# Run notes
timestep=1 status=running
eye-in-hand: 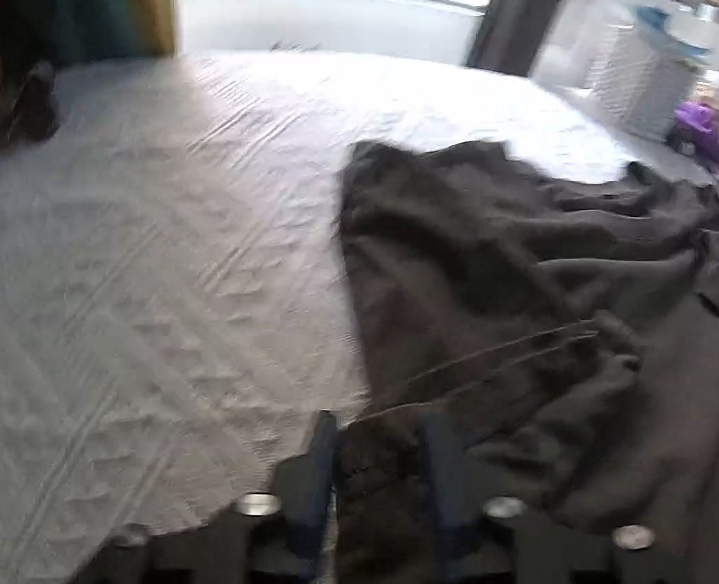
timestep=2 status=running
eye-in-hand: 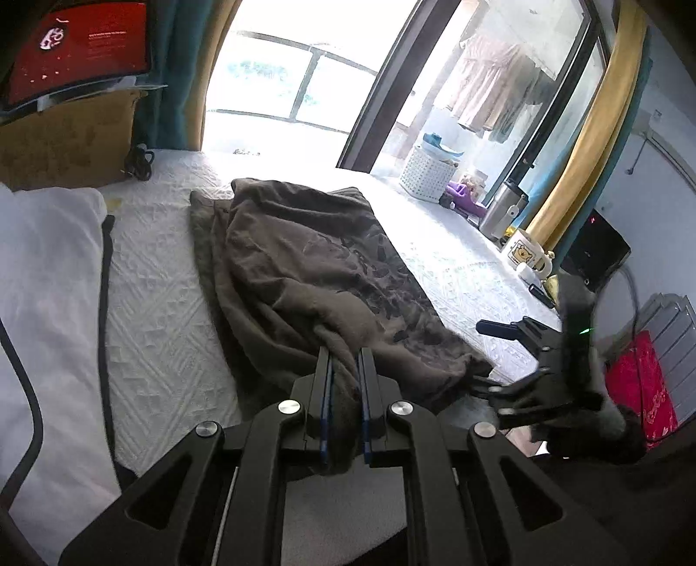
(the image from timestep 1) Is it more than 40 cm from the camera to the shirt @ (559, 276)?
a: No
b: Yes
a
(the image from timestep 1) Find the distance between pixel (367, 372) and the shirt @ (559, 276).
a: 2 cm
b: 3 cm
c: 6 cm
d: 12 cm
d
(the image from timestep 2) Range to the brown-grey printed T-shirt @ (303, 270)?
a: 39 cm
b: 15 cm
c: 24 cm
c
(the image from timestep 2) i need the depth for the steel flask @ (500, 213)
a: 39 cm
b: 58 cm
b
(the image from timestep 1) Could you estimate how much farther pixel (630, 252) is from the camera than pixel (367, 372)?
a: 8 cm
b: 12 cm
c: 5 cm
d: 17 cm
a
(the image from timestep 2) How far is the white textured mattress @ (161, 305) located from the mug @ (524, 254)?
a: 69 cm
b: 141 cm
a
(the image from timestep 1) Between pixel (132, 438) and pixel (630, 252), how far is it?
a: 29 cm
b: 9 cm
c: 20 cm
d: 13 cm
a
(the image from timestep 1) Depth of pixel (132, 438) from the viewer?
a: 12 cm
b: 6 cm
a
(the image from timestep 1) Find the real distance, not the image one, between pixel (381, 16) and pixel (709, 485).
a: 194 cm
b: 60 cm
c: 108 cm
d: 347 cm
a
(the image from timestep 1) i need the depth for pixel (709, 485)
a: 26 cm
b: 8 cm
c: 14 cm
c
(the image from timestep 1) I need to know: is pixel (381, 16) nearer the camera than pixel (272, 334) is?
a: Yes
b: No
b
